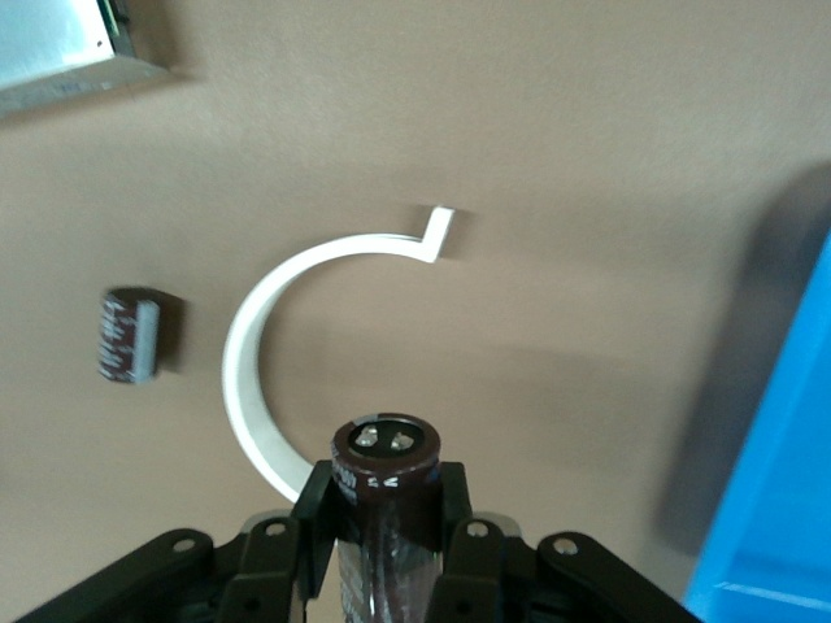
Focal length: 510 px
1. After a pan to centre the white curved strip that goes twice as far as needed, on which side of centre does the white curved strip end up, right or left?
right
2. If the robot pushed the white curved strip sideways toward the capacitor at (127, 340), would it push to the left or right, as seen by the camera?
left
3. If I pad the canvas so the capacitor ends up centred, which side needs no padding, left or right?
right
4. In a top-to-bottom list of what's in the photo, would the white curved strip be placed ahead of the capacitor?
no
